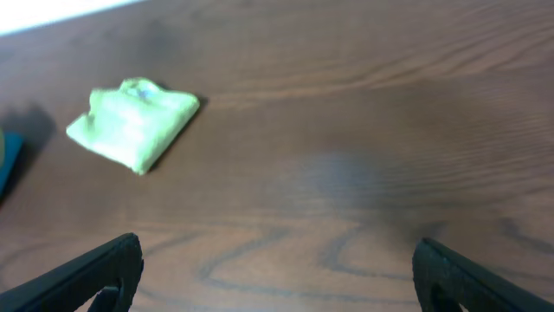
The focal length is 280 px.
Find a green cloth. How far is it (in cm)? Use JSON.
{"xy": [127, 129], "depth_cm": 37.9}
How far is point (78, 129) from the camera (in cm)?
39.4
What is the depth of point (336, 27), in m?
0.44
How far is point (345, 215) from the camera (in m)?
0.30
